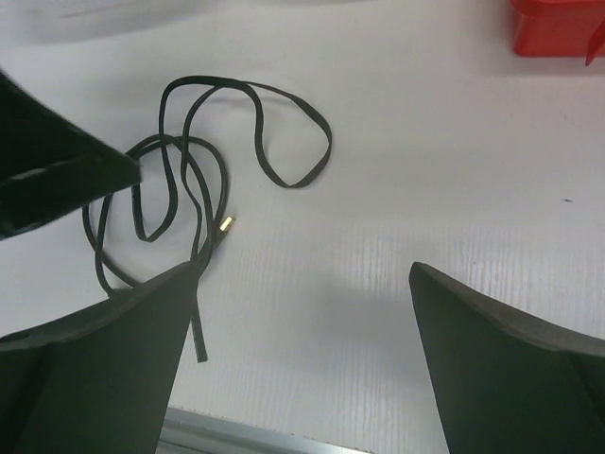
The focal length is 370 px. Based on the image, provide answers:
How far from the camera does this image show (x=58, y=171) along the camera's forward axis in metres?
0.175

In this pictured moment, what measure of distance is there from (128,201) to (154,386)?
0.271 m

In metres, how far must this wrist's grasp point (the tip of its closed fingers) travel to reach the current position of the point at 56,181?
0.126

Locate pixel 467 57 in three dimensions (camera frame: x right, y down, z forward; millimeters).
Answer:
(121, -129, 271)

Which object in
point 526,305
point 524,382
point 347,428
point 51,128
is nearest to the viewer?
point 524,382

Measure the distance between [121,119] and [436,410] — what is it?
1.212ft

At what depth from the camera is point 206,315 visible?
0.303 m

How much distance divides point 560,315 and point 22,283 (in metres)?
0.466

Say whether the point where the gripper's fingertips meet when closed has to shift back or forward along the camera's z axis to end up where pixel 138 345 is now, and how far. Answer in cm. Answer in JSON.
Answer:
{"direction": "back", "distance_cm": 4.9}

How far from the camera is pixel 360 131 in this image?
11.28 inches

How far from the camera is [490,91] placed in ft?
0.862

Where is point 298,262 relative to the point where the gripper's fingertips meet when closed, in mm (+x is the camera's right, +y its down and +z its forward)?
(-3, 6, 137)

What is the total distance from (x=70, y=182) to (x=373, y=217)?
0.193 metres

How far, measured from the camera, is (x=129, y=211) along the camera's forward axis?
340mm

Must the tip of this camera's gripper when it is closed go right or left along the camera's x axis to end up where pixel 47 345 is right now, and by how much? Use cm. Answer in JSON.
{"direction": "left", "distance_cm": 4.7}

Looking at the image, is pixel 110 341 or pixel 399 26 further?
pixel 399 26

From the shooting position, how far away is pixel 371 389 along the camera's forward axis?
0.259 m

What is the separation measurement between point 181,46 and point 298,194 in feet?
0.631

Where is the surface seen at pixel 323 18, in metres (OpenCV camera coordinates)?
(0.017, -0.180, 0.309)

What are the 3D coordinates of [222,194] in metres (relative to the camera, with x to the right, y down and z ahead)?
(-0.068, -0.031, 0.310)

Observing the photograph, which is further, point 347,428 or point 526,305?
point 347,428

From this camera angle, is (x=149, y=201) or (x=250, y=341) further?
(x=149, y=201)

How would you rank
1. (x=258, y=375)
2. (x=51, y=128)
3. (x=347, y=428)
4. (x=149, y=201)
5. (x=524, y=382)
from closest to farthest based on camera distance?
(x=524, y=382), (x=51, y=128), (x=347, y=428), (x=258, y=375), (x=149, y=201)

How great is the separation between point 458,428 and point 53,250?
0.389 meters

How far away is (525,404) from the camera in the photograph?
72mm

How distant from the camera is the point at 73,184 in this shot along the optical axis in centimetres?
18.2

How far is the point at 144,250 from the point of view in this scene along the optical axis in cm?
33.0
